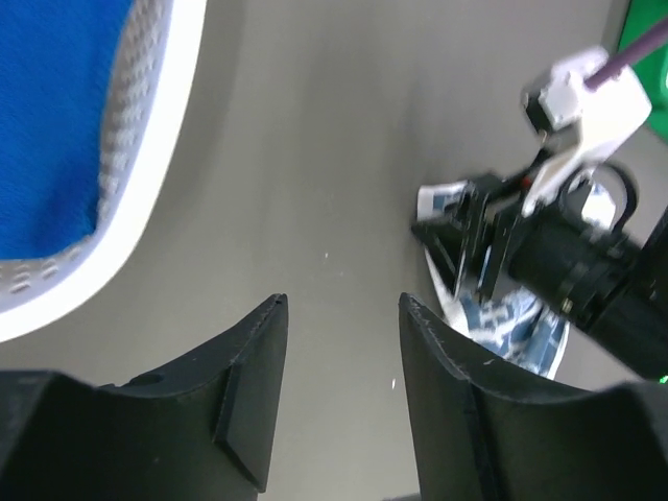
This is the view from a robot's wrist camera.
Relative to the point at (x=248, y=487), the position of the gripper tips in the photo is higher.
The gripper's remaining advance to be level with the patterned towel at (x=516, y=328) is 11 cm.
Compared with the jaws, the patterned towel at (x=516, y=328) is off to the right.
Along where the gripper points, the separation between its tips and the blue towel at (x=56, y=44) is 7 cm.
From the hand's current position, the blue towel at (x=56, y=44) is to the left.
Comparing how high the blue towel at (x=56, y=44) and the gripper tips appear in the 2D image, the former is higher.
